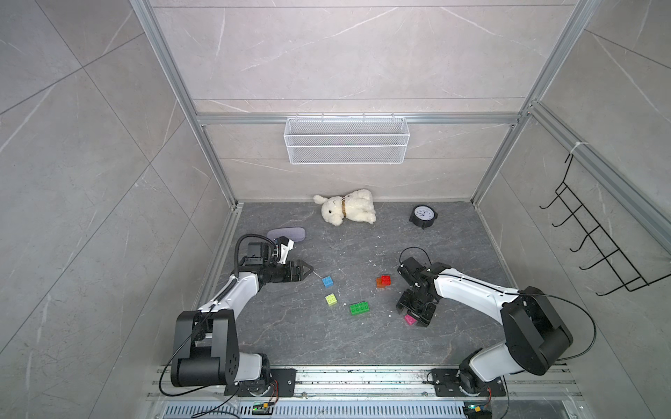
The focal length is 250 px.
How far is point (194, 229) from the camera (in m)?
0.971
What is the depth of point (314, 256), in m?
1.035
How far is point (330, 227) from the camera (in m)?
1.127
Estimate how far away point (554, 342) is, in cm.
44.9
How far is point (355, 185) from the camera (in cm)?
119.6
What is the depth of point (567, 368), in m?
0.782
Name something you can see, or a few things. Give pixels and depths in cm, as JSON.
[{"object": "lime lego brick", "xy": [331, 299], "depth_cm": 90.1}, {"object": "white plush dog toy", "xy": [357, 204], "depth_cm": 107.7}, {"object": "black round clock", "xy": [423, 216], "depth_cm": 113.6}, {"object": "white vented cable tray", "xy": [175, 409], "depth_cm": 71.7}]
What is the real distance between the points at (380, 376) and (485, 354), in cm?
32.4
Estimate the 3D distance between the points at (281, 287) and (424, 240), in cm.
61.9
